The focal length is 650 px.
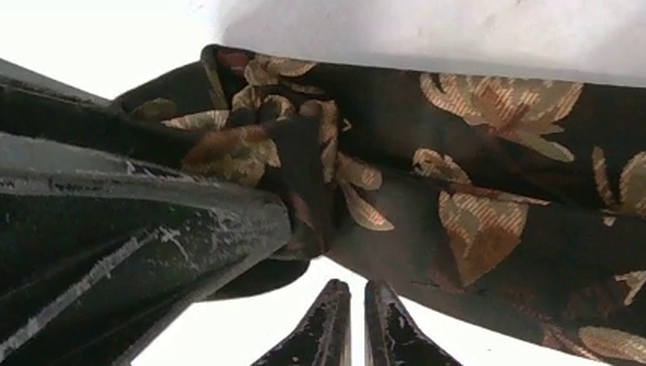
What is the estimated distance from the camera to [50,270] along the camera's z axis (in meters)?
0.106

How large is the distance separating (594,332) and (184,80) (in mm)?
122

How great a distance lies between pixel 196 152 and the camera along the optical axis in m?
0.146

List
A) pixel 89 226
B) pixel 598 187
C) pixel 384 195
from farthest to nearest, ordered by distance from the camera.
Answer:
pixel 384 195 > pixel 598 187 > pixel 89 226

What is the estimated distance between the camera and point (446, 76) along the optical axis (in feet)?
0.482

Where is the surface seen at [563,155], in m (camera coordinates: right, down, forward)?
(0.051, -0.006, 0.134)

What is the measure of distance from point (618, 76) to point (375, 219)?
0.209 ft

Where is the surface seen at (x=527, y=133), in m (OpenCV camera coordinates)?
(0.044, -0.011, 0.137)

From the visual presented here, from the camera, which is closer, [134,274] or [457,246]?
[134,274]

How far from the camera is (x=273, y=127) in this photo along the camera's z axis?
14.9cm

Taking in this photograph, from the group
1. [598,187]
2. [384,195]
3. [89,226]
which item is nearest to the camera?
[89,226]

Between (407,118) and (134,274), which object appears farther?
(407,118)

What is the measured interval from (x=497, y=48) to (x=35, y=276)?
10.2cm

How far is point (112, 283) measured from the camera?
11.4 centimetres

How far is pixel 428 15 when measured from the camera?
150 millimetres

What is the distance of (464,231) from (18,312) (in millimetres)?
89

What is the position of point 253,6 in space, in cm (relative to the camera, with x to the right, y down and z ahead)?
(-1.8, -4.8, 18.0)

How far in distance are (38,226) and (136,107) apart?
6.7cm

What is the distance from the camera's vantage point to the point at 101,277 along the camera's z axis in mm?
112

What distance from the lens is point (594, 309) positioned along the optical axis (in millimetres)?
127

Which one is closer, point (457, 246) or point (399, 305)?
point (399, 305)

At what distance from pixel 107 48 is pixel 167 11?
36 millimetres

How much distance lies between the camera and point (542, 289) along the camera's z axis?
0.133 metres
